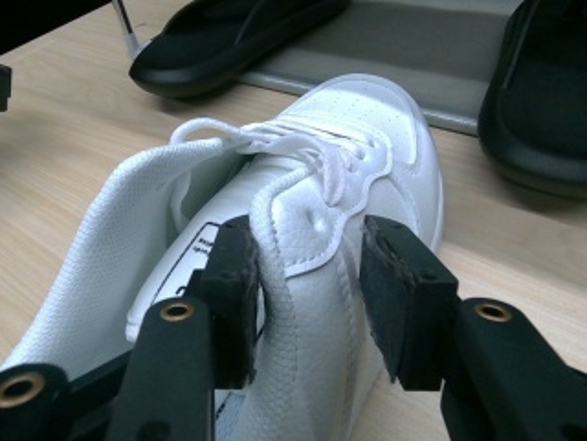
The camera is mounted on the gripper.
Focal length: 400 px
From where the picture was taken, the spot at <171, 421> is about 4.6 cm away.
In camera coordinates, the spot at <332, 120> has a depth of 18.7 cm.
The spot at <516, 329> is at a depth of 6.5 cm.
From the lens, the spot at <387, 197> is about 14.8 cm away.
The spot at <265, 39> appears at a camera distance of 33.9 cm.
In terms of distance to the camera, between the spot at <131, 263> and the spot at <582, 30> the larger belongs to the spot at <582, 30>.
